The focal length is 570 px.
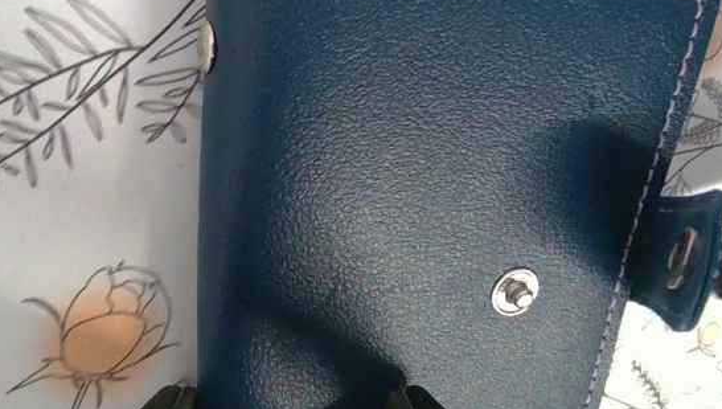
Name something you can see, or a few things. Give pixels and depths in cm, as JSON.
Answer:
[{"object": "strap", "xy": [688, 264], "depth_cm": 9.9}, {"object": "card holder", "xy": [435, 159], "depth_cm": 8.4}]

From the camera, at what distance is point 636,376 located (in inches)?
5.92

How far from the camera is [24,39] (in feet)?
0.234

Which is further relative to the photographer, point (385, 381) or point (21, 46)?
point (385, 381)

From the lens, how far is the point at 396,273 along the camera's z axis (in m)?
0.087

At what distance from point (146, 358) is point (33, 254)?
0.025 metres

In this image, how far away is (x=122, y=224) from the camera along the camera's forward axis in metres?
0.083

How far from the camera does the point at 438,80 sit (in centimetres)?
8.0

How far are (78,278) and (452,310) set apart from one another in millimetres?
58

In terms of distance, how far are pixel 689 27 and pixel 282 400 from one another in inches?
3.32

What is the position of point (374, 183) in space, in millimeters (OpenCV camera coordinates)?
(2, -3, 81)

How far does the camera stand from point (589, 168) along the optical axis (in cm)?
9.6

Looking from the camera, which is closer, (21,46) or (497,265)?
(21,46)

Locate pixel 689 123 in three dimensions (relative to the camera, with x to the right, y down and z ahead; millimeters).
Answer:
(72, -18, 138)

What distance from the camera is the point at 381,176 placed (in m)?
0.081

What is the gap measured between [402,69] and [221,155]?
0.088 feet

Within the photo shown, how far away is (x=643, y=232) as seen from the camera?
10.4 centimetres
